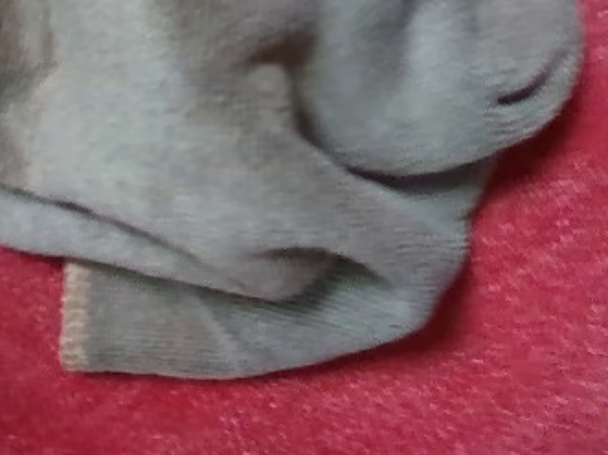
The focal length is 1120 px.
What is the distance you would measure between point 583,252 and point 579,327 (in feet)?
0.050

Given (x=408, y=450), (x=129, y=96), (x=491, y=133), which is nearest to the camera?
(x=129, y=96)

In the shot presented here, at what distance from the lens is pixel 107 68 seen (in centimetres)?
16.7

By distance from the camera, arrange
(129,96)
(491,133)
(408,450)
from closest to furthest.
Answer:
1. (129,96)
2. (491,133)
3. (408,450)

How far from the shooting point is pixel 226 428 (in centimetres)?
24.5

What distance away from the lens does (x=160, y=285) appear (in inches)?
8.73

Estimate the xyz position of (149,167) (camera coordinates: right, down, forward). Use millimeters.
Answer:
(-24, -9, 171)

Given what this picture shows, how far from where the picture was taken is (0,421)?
25.6 cm

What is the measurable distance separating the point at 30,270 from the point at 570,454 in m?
0.121

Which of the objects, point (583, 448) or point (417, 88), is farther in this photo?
point (583, 448)

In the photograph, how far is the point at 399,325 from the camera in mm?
208

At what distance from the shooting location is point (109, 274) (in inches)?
8.70

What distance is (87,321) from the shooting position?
22.6 centimetres

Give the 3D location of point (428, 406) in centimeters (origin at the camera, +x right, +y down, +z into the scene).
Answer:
(2.6, 3.7, 23.5)

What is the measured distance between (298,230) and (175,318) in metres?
0.057

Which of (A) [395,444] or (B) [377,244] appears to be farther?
(A) [395,444]

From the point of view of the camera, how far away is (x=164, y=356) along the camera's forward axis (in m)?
0.231

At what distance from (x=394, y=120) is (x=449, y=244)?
0.027 metres

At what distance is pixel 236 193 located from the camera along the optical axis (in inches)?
6.74

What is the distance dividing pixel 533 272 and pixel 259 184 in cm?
7.7

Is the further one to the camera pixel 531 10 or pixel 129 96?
pixel 531 10

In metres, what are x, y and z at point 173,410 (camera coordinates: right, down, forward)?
(-0.028, 0.039, 0.247)
